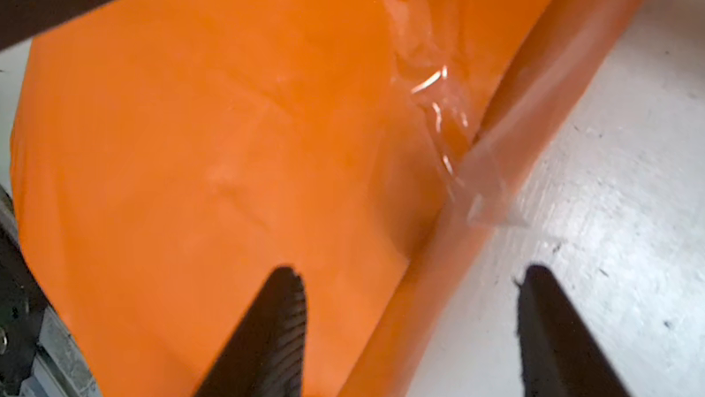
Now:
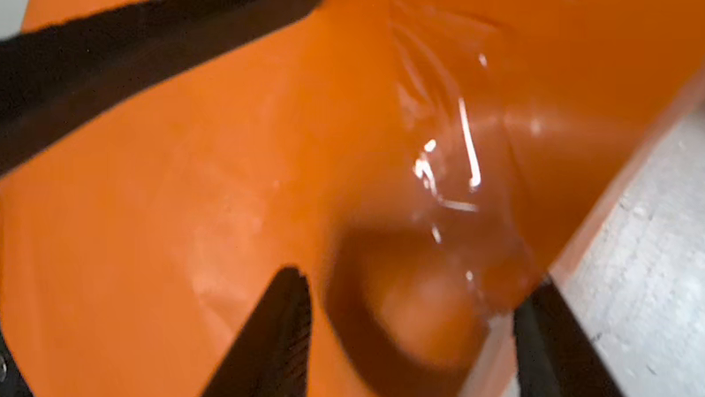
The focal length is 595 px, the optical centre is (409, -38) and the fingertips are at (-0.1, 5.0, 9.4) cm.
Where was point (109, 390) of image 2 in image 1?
[125, 288]
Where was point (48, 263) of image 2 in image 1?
[69, 184]
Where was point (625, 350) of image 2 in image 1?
[582, 257]
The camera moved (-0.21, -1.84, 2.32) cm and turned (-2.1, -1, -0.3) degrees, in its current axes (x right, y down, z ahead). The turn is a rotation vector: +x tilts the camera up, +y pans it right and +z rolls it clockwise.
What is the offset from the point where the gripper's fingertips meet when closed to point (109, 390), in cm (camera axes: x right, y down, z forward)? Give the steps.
In image 1: (125, 288)
Lens distortion: small
Corrected for the turn = (125, 288) rotated by (2.1, 1, 0.3) degrees = (141, 256)
Parallax in y = 256 − 390 = -134 px
Pixels from centre = 256 − (-38) = 294 px
Depth = (focal length × move down − pixels from centre × move ahead) / parallax = (595 × (-1.84) − 294 × 2.32) / (-134) = (-1094.8 − 682.08) / (-134) = -1776.88 / (-134) = 13.3 cm
Right of the camera ≈ -6.8 cm
Down from the camera ≈ 9.0 cm
From the fingertips = (right, down, depth) − fingertips = (-6.8, 9.0, 13.3) − (-0.1, 5.0, 9.4) = (-6.7, 4.0, 3.9) cm
Between the fingers? no
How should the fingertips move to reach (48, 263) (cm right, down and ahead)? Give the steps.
In image 1: (69, 184)
Lens distortion: small
Corrected for the turn = (69, 184) rotated by (2.1, 1, 0.3) degrees = (86, 156)
Parallax in y = 156 − 263 = -107 px
Pixels from centre = 156 − (-38) = 194 px
Depth = (focal length × move down − pixels from centre × move ahead) / parallax = (595 × (-1.84) − 194 × 2.32) / (-107) = (-1094.8 − 450.08) / (-107) = -1544.88 / (-107) = 14.4 cm
Right of the camera ≈ -8.8 cm
Down from the camera ≈ 6.9 cm
From the fingertips = (right, down, depth) − fingertips = (-8.8, 6.9, 14.4) − (-0.1, 5.0, 9.4) = (-8.7, 1.9, 5.0) cm
Between the fingers? no
